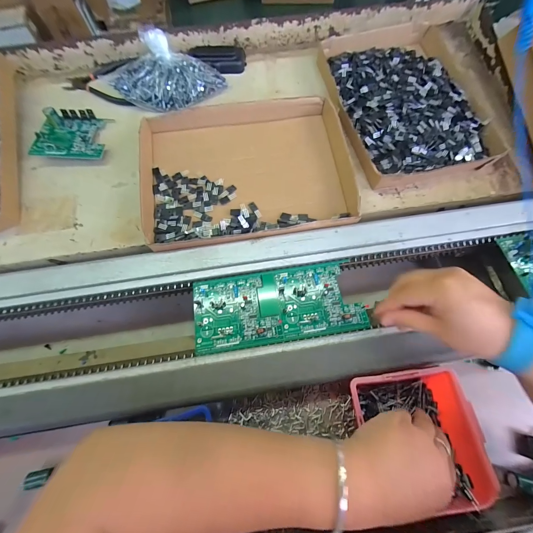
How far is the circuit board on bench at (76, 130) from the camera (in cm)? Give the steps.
Edges: (32, 142), (104, 149)
Actual span ≈ 12.1 cm
Apparent span = √((104 - 32)² + (149 - 142)²) = 72 px
Focal length ≈ 250 px
Distance from the camera = focal length × actual span / apparent span = 250 × 12.1 / 72 = 42.0 cm
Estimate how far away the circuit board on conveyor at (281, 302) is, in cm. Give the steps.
Edges: (194, 333), (366, 308)
Actual span ≈ 22.9 cm
Apparent span = √((366 - 194)² + (333 - 308)²) = 174 px
Distance from the camera = focal length × actual span / apparent span = 250 × 22.9 / 174 = 32.9 cm
